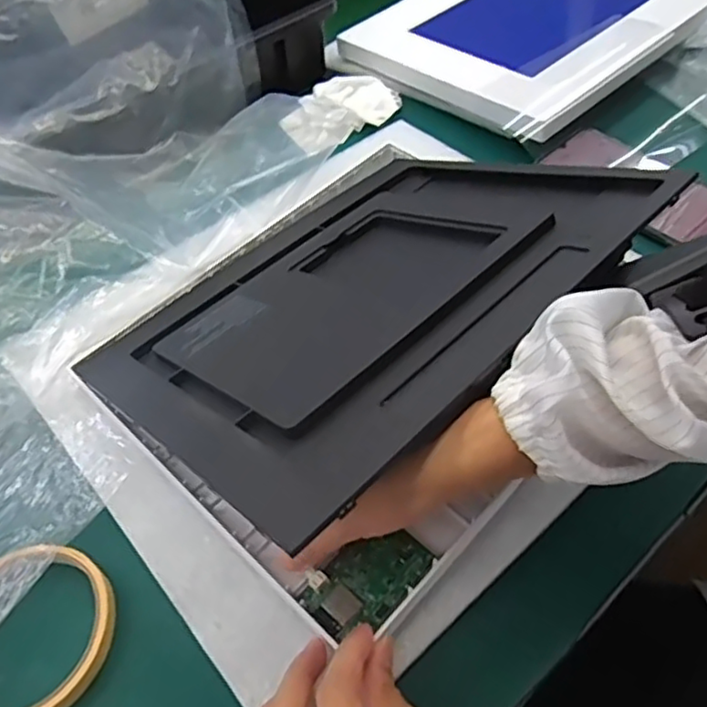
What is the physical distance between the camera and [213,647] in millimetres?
339

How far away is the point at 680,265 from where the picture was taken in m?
0.314

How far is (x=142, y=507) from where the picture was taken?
1.270ft

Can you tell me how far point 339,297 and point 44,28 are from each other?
0.327 m

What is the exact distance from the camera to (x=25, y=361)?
426mm

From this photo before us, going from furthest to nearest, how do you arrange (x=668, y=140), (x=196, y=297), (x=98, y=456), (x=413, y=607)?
(x=668, y=140)
(x=196, y=297)
(x=98, y=456)
(x=413, y=607)

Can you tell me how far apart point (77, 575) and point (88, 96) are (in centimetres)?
35.8

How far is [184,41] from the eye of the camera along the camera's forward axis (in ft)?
1.793

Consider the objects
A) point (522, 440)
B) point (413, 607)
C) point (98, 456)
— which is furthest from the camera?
point (98, 456)

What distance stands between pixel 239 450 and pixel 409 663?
0.133 metres

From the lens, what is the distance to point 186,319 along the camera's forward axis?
1.398 ft

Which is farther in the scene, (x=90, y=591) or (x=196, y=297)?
(x=196, y=297)

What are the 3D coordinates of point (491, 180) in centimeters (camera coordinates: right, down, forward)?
(9.6, -12.1, 45.9)

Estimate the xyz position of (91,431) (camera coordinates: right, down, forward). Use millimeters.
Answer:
(-160, 47, 416)

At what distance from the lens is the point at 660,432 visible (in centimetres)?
25.8

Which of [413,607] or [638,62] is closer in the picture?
[413,607]

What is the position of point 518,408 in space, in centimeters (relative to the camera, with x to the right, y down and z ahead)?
(6.6, 2.1, 26.9)

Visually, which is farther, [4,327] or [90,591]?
[4,327]

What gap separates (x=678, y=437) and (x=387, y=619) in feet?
0.529

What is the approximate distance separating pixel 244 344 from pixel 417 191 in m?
0.193

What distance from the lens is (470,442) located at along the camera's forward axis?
279mm

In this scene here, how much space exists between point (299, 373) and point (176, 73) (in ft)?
1.104

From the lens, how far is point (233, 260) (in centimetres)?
48.0
